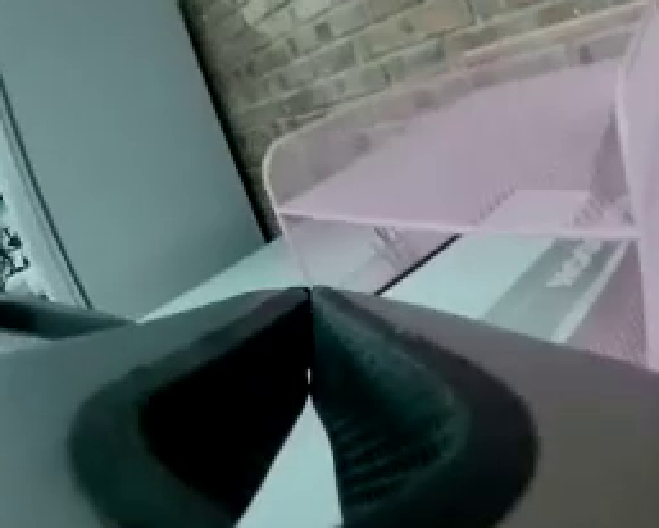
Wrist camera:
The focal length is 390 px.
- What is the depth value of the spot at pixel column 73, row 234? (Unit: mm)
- 777 millimeters
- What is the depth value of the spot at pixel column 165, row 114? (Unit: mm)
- 850 millimeters
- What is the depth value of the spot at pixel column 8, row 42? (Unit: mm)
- 576 millimeters
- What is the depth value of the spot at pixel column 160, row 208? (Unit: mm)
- 897 millimeters
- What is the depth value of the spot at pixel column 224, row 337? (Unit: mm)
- 91 millimeters
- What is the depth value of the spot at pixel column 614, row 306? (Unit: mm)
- 183 millimeters
